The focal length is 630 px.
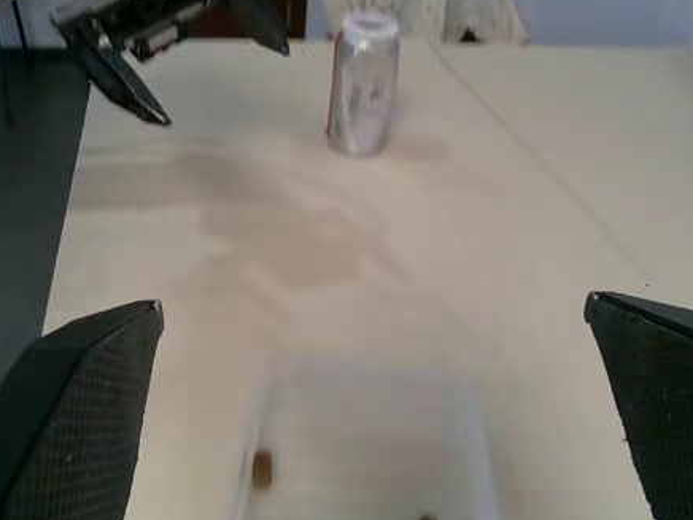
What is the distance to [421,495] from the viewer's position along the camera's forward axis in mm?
282

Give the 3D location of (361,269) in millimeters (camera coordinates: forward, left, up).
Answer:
(413, -10, -6)

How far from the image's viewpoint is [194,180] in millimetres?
475

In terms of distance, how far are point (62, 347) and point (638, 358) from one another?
3.03 inches

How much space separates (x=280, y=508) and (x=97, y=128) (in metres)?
0.377

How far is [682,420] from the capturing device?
0.257 ft

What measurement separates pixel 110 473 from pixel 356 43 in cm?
44.6

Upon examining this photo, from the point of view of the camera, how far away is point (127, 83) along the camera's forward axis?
0.319 meters

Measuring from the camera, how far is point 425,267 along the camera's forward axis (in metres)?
0.422

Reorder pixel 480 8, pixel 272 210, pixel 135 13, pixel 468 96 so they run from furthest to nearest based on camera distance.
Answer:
pixel 480 8, pixel 468 96, pixel 272 210, pixel 135 13

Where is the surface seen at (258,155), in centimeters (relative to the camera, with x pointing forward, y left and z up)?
(51.6, 7.2, 8.7)

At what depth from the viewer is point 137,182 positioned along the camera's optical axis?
466 millimetres

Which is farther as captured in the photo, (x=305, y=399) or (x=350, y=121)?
(x=350, y=121)

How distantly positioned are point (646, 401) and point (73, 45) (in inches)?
13.24

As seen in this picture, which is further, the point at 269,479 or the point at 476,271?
the point at 476,271

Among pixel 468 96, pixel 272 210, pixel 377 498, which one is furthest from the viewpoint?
pixel 468 96

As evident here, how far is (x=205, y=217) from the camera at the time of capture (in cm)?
44.1

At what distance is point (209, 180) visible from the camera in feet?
1.566

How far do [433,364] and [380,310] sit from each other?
51mm

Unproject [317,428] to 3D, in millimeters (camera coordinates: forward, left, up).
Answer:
(305, 14, -81)

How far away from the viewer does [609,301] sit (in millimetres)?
100

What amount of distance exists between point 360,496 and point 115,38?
0.910ft
